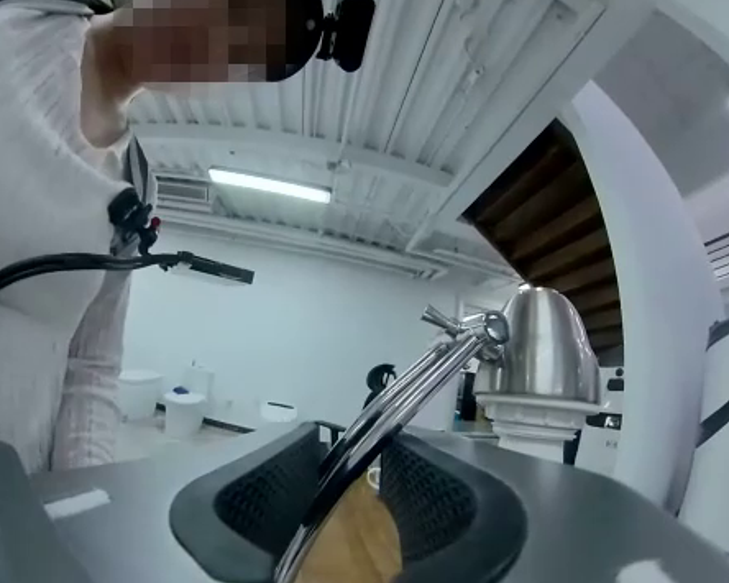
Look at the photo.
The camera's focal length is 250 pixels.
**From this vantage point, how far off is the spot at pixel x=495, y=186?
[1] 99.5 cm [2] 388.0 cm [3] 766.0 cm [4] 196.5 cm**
4

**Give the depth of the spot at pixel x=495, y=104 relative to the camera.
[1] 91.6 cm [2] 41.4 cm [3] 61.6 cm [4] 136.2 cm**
4

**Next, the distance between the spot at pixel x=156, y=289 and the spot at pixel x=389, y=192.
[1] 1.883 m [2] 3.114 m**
2

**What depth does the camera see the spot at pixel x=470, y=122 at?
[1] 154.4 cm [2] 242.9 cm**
1

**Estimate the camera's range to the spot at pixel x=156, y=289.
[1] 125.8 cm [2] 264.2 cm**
2

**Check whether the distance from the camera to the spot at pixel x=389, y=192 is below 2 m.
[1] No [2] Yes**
1

